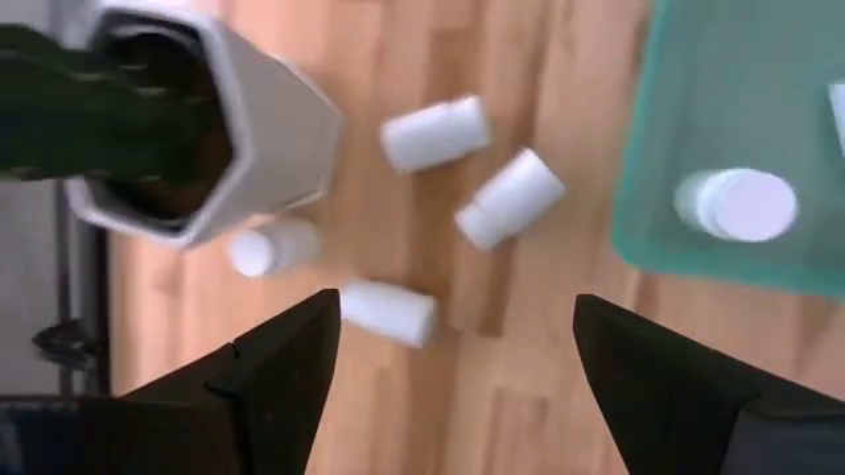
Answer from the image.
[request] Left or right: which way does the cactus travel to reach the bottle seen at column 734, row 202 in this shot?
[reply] Right.
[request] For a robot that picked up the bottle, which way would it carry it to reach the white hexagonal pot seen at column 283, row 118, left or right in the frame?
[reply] Left.
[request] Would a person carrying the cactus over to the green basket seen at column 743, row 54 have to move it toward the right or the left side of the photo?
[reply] Right.
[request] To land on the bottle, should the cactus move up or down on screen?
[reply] Down.
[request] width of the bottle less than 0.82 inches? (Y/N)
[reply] N.
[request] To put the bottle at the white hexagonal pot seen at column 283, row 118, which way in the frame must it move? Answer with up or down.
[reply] Up.
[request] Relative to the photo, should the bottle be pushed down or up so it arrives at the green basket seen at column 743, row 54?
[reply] Up.
